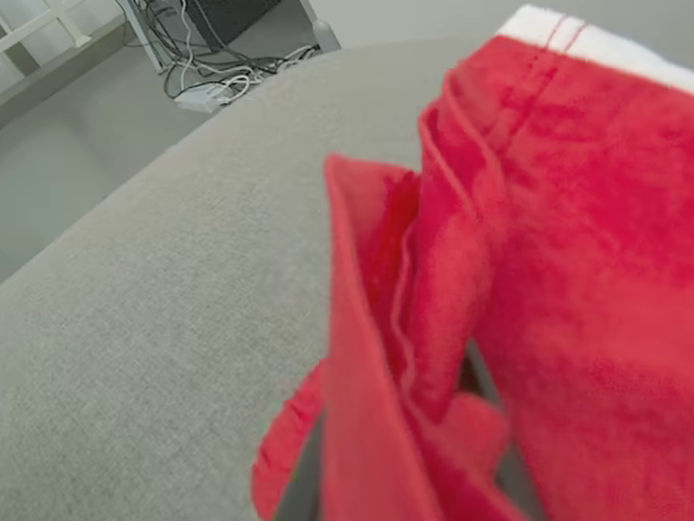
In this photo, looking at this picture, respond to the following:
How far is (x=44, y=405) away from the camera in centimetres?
31.3

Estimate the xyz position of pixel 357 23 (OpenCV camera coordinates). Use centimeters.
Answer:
(1.6, -35.4, 96.0)

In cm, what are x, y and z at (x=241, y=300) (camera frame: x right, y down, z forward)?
(-4.9, 1.8, 30.5)

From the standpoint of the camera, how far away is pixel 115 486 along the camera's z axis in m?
0.25

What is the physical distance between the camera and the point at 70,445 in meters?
0.28

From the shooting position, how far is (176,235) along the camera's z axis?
392 mm

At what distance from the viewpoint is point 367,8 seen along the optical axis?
0.92m

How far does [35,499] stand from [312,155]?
0.24 meters

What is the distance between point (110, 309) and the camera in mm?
354

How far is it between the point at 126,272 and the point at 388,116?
0.605 ft

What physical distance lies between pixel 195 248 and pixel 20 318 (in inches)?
4.79

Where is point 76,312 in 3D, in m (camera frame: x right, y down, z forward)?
(-0.149, 0.028, 0.370)

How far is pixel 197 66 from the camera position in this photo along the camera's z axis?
1.89m

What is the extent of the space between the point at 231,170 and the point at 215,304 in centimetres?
15.4

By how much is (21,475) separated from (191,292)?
0.355 feet

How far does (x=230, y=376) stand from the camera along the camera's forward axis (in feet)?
0.87

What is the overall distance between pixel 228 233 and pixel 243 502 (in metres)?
0.18

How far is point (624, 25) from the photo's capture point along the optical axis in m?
0.64
